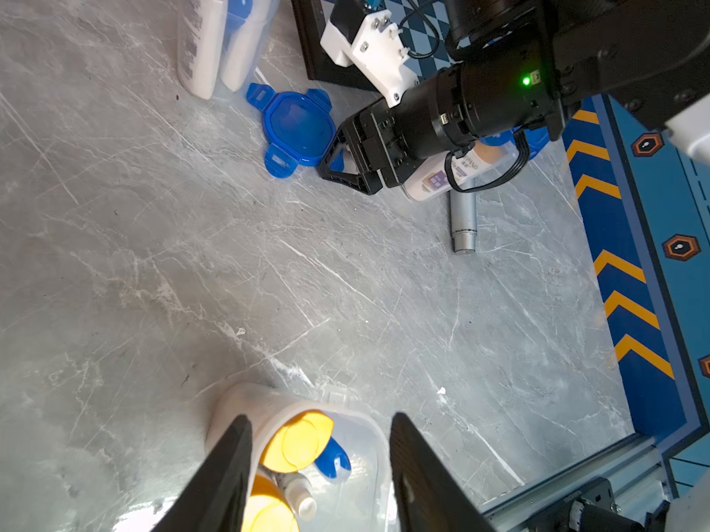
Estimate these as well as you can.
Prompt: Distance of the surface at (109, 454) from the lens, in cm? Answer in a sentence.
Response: The depth is 19.1 cm.

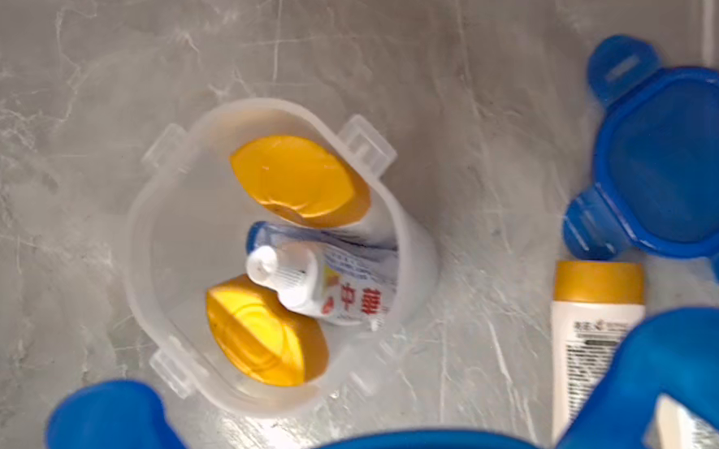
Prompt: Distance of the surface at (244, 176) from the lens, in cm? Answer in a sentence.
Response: The depth is 17.7 cm.

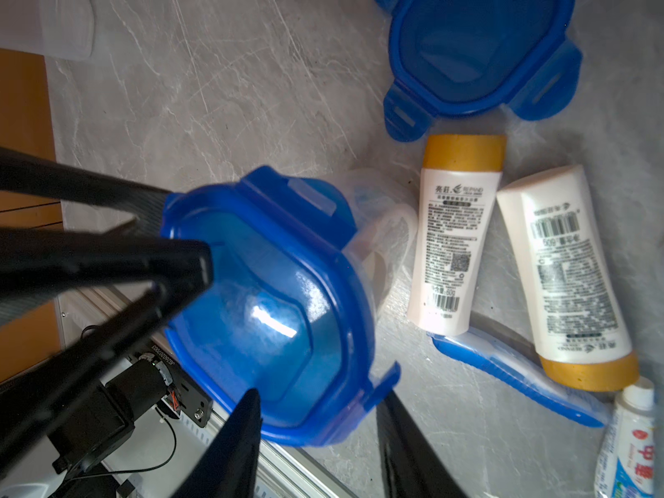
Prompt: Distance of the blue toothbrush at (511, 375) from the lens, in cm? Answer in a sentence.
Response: The depth is 19.3 cm.

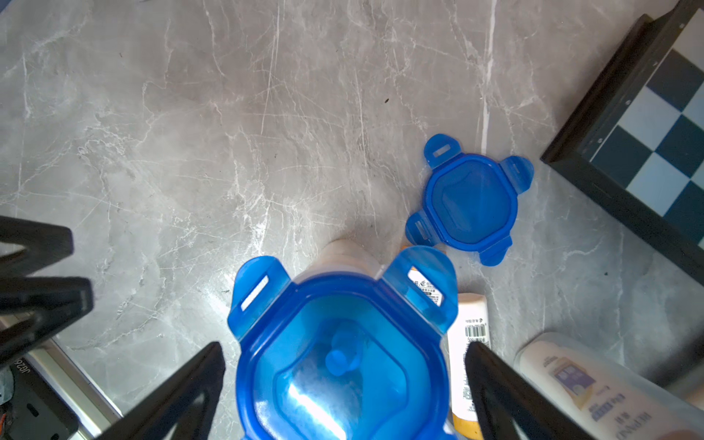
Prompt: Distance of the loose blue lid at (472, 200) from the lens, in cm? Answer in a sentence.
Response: The depth is 23.1 cm.

